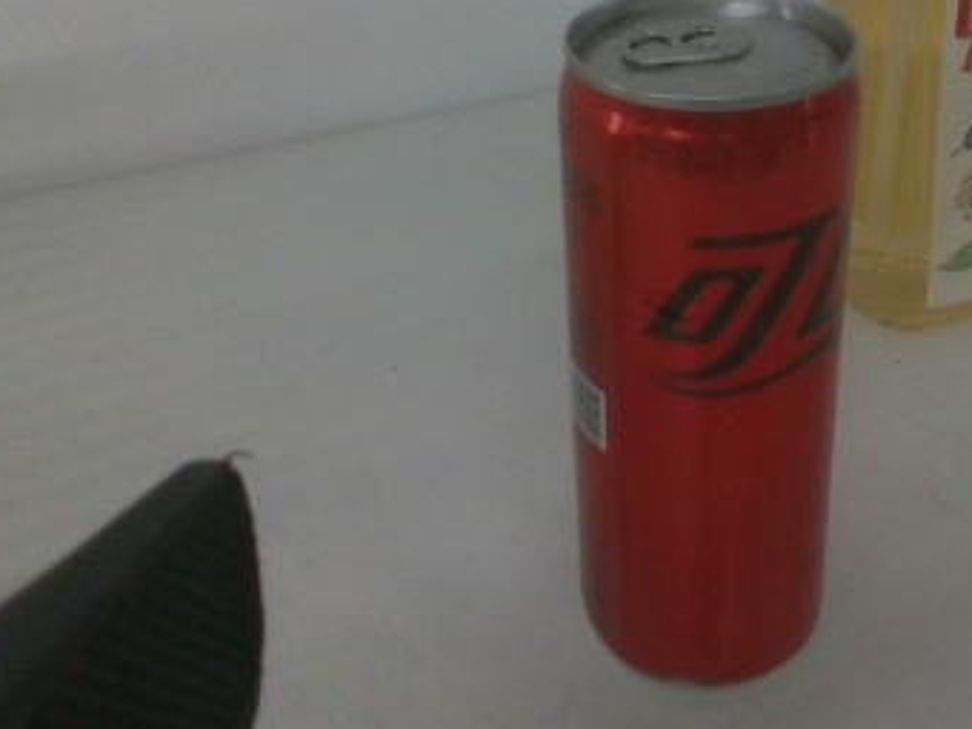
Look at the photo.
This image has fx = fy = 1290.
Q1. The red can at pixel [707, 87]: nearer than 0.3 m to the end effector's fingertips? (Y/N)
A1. Y

